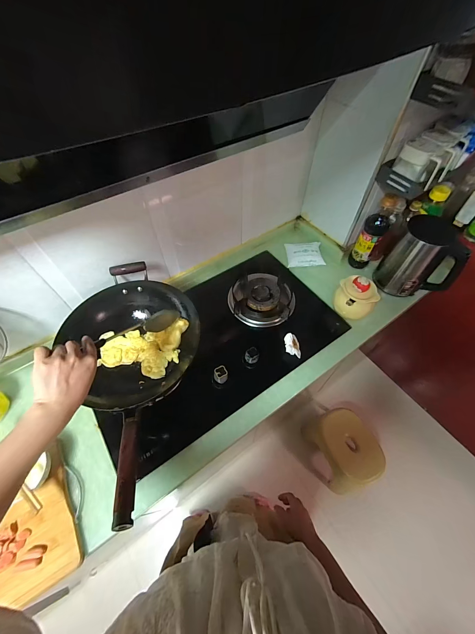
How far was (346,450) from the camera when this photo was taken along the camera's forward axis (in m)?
1.193

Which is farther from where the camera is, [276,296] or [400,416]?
[400,416]

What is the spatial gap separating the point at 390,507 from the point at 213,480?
99.7 centimetres

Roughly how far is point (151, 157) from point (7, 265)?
0.531m

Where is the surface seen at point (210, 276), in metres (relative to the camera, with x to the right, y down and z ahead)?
(-0.101, -0.150, 0.956)

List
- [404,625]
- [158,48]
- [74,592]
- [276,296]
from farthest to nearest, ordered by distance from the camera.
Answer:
[404,625] → [74,592] → [276,296] → [158,48]

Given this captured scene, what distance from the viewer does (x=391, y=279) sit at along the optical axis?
878 mm

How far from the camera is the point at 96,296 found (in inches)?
26.76

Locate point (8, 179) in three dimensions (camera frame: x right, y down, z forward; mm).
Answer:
(-589, -355, 661)

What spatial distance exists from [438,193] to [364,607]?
1.074 meters

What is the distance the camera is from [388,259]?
2.798 ft

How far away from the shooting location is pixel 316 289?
1.001m

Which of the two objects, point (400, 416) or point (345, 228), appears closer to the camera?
point (345, 228)

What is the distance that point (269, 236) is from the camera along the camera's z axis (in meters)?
1.056

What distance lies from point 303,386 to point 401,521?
1.314m

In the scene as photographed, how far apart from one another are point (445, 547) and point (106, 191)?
2114mm

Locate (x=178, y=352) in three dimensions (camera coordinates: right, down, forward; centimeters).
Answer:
(-15.5, 9.3, 67.5)

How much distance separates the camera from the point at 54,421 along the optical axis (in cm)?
34.4

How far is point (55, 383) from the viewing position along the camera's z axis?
353mm

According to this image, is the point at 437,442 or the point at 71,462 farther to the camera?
the point at 437,442

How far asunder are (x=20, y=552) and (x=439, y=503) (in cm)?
183.6

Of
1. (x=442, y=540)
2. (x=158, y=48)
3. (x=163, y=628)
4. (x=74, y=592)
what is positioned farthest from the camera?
(x=442, y=540)

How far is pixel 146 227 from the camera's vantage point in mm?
707
